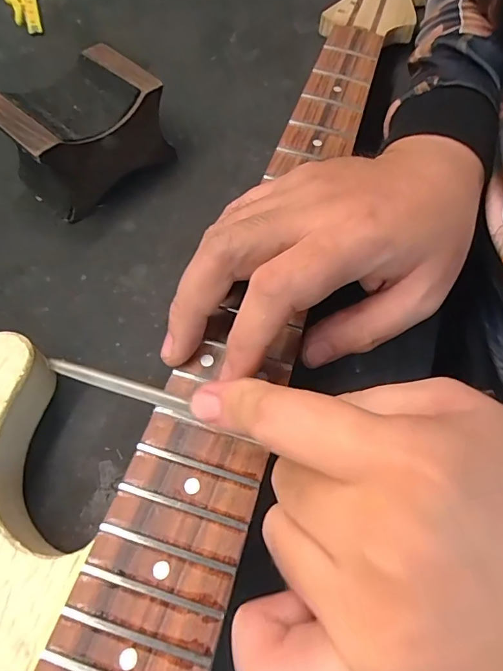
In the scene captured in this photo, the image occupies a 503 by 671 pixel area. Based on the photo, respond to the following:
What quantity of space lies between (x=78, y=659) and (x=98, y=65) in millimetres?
311

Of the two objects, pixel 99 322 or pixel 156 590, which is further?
pixel 99 322

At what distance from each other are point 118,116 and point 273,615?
0.887 ft

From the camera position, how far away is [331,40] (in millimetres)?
336

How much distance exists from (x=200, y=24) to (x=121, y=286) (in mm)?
298

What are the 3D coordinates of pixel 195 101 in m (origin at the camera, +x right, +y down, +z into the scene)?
(-0.046, -0.194, 0.356)

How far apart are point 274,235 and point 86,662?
170 millimetres

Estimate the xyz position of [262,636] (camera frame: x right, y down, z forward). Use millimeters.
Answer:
(4, 88, 136)

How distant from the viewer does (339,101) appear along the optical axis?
0.299 metres

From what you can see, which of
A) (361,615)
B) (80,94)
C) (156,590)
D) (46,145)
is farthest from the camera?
(80,94)

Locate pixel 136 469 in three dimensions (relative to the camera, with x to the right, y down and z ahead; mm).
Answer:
(-47, 54, 188)

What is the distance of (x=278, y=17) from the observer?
40.7 cm

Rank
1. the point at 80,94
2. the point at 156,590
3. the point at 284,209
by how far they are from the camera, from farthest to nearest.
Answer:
the point at 80,94 → the point at 284,209 → the point at 156,590

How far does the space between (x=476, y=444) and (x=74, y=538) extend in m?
0.181

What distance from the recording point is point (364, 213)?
190mm

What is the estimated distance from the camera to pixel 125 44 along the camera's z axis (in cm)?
38.2

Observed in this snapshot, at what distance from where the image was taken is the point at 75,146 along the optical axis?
256 mm

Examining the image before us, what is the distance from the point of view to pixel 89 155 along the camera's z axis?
267 millimetres

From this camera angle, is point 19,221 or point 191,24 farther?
point 191,24

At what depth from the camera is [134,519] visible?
17.9cm

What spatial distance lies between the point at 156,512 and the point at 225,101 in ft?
1.049

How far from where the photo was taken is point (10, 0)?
1.321 ft

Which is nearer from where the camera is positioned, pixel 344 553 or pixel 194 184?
pixel 344 553
